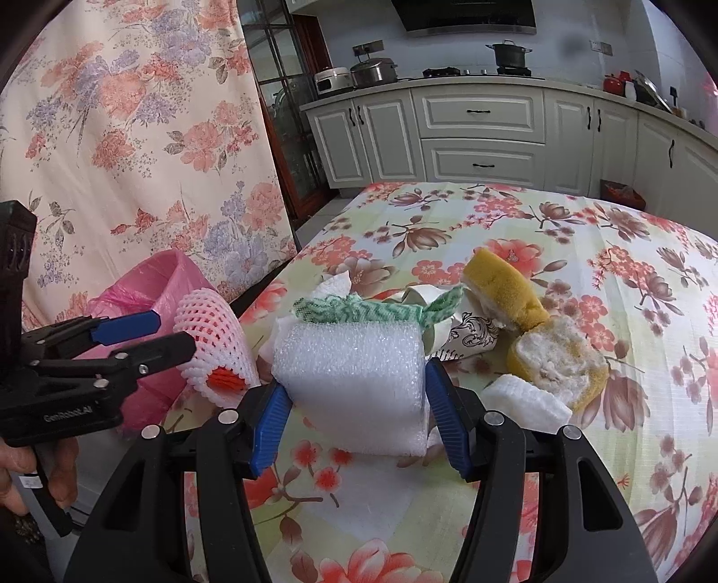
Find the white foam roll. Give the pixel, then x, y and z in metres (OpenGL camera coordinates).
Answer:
(355,381), at (-0.002, -0.028, -0.088)

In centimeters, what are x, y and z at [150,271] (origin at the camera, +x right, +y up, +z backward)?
(-32.8, 3.9, -33.9)

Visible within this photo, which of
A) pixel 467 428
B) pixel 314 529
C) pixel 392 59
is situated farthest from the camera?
pixel 392 59

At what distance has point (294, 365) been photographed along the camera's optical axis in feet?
0.314

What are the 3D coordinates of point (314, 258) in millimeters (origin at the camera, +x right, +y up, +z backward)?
(-57, 48, -338)

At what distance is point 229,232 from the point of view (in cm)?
56.2

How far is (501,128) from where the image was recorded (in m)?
1.149

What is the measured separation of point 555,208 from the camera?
0.298m

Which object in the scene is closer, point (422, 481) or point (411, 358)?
point (411, 358)

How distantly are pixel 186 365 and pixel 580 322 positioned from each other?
0.304 metres

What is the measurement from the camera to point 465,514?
112mm

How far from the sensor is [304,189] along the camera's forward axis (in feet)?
6.739

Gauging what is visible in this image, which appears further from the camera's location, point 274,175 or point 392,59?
point 392,59

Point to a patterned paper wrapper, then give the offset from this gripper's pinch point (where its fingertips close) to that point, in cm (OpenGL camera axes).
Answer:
(471, 334), offset (7.0, 1.2, -3.7)

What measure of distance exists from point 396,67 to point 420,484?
7.402 feet

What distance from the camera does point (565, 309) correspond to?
189 mm

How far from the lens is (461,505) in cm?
11.7

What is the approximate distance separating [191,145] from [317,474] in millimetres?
600

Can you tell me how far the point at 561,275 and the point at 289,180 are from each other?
6.503 feet
